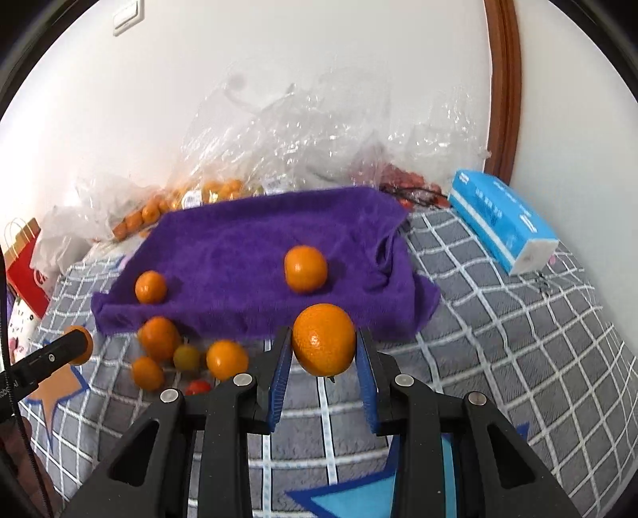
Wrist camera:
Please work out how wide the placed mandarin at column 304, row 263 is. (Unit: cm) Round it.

4 centimetres.

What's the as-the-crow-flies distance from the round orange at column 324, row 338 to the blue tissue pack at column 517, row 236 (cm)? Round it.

23 centimetres.

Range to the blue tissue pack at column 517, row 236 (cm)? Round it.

20 centimetres.

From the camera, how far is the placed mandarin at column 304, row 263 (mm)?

214 millimetres.

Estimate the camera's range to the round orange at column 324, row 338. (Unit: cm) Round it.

10 centimetres.

